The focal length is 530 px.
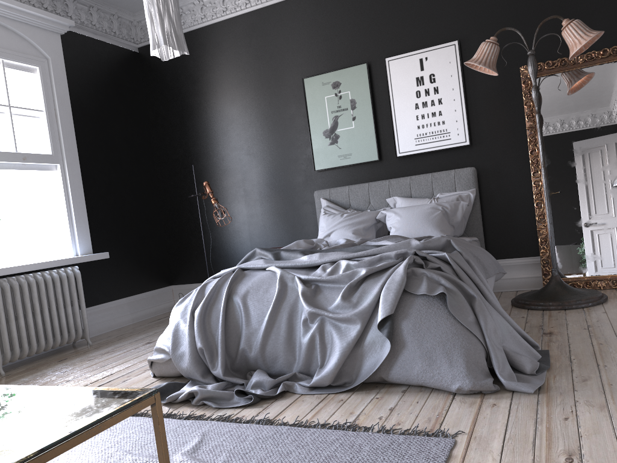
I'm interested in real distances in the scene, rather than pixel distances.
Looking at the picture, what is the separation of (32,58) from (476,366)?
5228mm

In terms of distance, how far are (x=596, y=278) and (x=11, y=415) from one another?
4.88 m

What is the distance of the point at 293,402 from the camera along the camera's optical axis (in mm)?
2985

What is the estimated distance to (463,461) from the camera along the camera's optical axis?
6.80 ft

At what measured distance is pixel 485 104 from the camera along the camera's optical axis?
5.38 metres

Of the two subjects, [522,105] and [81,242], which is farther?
[81,242]

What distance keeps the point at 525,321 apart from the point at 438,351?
162 cm

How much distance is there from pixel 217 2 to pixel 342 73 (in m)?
1.87

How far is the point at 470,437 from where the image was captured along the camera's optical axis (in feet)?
7.41

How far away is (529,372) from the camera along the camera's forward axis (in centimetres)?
291

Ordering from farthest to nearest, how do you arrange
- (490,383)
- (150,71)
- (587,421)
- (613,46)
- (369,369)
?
1. (150,71)
2. (613,46)
3. (369,369)
4. (490,383)
5. (587,421)

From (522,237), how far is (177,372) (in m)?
3.61

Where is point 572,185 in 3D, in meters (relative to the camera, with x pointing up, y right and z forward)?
(0.53, 2.48, 5.02)

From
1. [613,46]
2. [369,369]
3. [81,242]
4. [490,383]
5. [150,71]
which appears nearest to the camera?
[490,383]

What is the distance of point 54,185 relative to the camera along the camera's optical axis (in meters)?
5.83

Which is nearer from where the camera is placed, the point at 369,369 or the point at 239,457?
the point at 239,457

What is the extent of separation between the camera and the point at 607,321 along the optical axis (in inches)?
150

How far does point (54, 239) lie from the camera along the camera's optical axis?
5916 mm

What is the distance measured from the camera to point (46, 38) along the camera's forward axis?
5612mm

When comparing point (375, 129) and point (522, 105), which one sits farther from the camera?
point (375, 129)

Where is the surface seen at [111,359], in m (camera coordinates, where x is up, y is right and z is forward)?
(-1.02, -1.72, 4.66)

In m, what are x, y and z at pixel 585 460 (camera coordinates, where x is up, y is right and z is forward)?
(-0.80, 1.01, 1.95)

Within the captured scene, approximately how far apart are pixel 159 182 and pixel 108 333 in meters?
2.16
